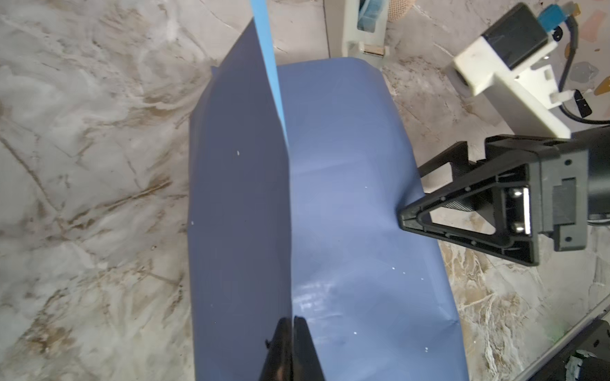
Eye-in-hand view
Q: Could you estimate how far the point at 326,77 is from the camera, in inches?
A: 6.8
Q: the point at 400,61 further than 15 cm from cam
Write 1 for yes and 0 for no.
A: 1
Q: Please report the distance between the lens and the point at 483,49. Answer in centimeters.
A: 16.8
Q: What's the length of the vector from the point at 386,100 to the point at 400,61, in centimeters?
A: 16.0
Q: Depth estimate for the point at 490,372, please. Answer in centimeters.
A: 28.5
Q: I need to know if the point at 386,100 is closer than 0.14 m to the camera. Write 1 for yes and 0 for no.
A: 0
